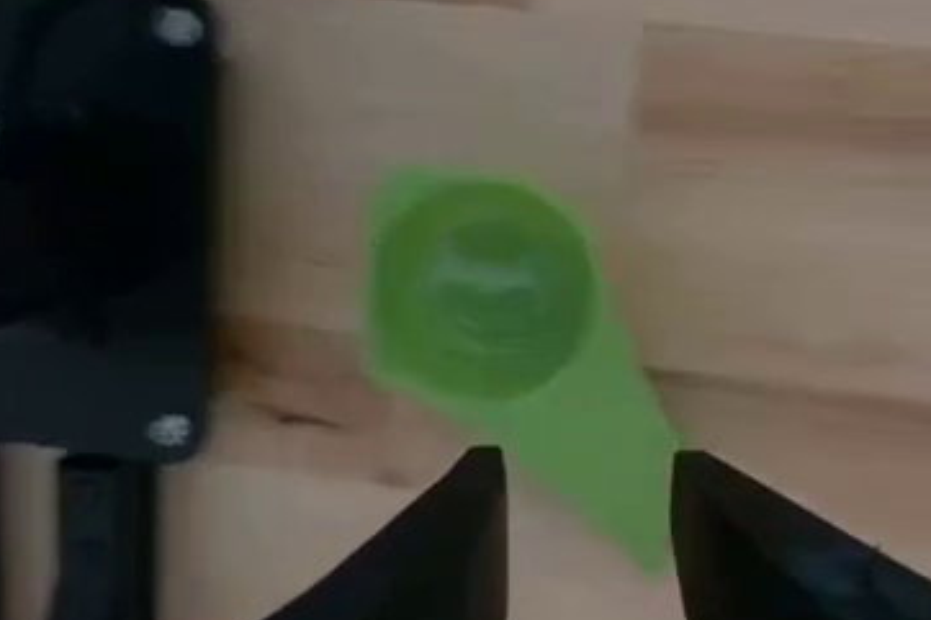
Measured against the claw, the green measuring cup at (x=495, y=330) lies left.
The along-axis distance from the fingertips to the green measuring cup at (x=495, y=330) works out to 11 centimeters.
